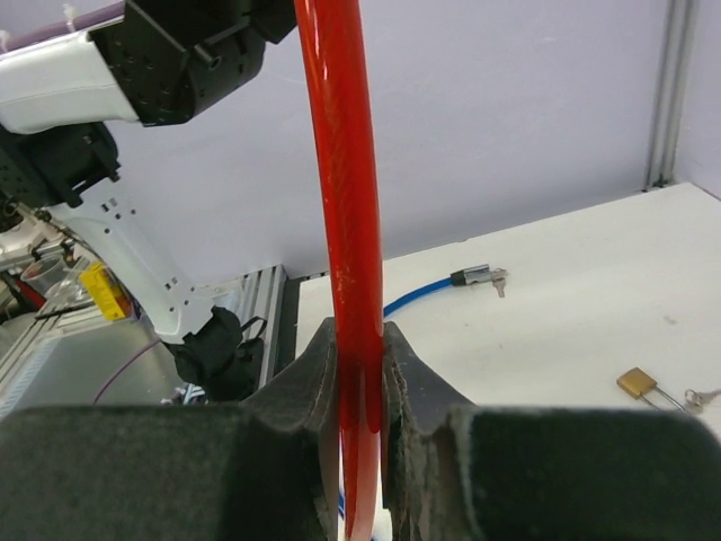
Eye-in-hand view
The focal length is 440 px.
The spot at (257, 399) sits 82 millimetres from the camera.
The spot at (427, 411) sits 73 millimetres from the camera.
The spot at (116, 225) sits 441 millimetres from the camera.
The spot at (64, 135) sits 388 millimetres from the camera.
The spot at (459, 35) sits 652 millimetres from the camera.
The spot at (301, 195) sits 792 millimetres from the camera.
